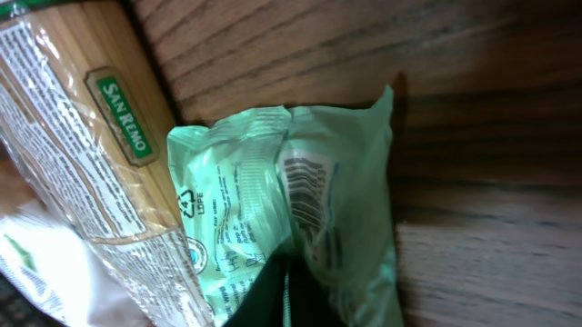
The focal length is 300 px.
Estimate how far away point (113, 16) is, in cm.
9.4
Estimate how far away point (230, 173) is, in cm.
8.5
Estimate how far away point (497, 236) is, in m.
0.08
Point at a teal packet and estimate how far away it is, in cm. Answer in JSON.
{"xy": [277, 172], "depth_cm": 7.5}
